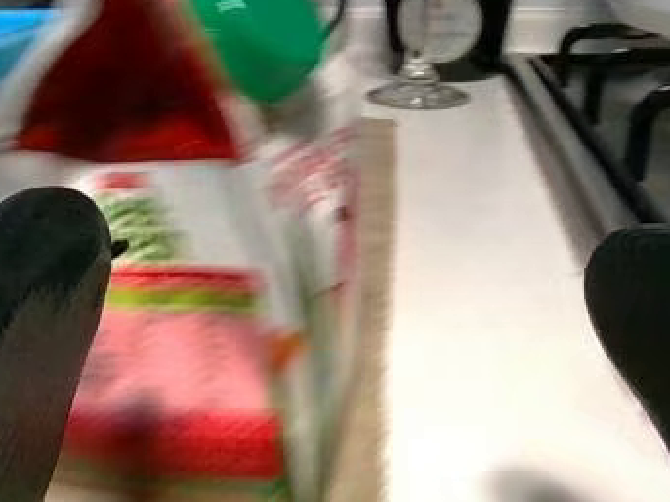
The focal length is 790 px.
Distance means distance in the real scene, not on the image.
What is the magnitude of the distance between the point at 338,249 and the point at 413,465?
4.5cm

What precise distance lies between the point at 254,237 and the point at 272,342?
0.02 m

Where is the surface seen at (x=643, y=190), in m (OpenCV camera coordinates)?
(0.107, -0.022, 0.280)

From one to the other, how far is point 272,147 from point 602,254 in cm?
6.3

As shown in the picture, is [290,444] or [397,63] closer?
[290,444]

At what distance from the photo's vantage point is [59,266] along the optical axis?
0.08 meters

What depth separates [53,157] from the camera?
13.5 centimetres

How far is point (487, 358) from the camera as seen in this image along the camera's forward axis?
0.20 meters

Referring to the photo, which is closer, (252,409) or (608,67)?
(252,409)

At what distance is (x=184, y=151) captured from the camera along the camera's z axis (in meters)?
0.14

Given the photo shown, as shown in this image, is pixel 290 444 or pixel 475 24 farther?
pixel 475 24

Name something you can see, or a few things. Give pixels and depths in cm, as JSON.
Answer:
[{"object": "green cap", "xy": [260, 28], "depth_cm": 13.5}]

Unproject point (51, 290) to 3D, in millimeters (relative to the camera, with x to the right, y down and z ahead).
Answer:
(-29, 4, 79)

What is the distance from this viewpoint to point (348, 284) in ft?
0.55

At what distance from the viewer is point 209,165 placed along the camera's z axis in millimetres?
133

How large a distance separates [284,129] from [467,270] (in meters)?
0.12

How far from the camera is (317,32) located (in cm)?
14.8

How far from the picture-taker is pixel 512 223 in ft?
0.93
